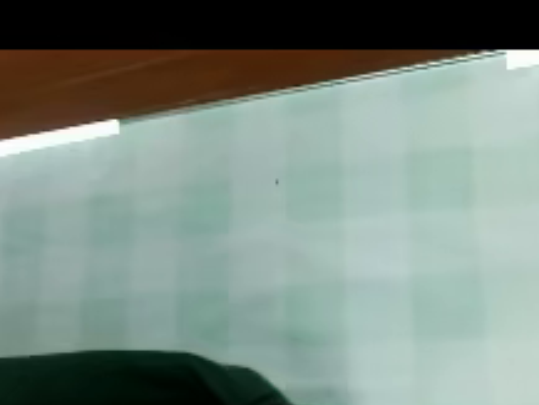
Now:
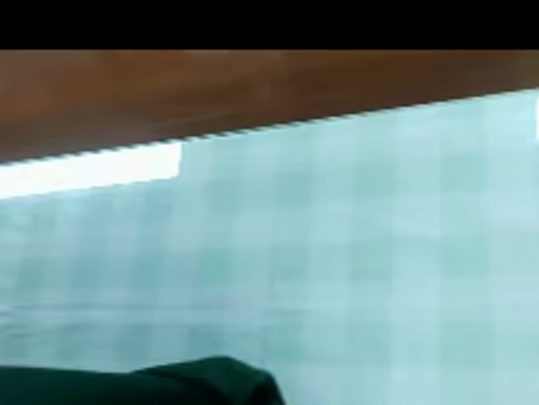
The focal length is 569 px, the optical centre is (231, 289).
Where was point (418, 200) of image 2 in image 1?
[382, 225]
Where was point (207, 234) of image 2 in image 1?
[94, 282]
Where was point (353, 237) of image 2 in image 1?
[293, 284]
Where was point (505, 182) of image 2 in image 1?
[508, 194]
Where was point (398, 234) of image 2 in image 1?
[356, 279]
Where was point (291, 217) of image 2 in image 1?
[206, 254]
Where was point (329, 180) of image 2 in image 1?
[254, 196]
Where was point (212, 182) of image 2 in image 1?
[97, 204]
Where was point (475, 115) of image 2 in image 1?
[458, 89]
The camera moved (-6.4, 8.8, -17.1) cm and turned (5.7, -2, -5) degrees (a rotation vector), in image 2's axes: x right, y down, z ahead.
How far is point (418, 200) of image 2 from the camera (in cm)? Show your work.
Match in image 1: (382, 225)
Lens distortion: small
Corrected for the turn = (382, 225) rotated by (-5.7, 2, 5) degrees = (405, 296)
Parallax in y = 296 - 200 = 96 px
Pixels from centre = 296 - 289 = 7 px
Depth = (focal length × move down - pixels from centre × move ahead) / parallax = (569 × 8.8 - 7 × (-17.1)) / 96 = (5007.2 - (-119.7)) / 96 = 5126.9 / 96 = 53.4 cm
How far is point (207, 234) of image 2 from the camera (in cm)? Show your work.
Match in image 1: (94, 282)
Lens distortion: small
Corrected for the turn = (94, 282) rotated by (-5.7, 2, 5) degrees = (113, 327)
Parallax in x = 113 - 207 = -94 px
Pixels from centre = 113 - 231 = -118 px
Depth = (focal length × move right - pixels from centre × move ahead) / parallax = (569 × (-6.4) - (-118) × (-17.1)) / (-94) = (-3641.6 - 2017.8) / (-94) = -5659.4 / (-94) = 60.2 cm
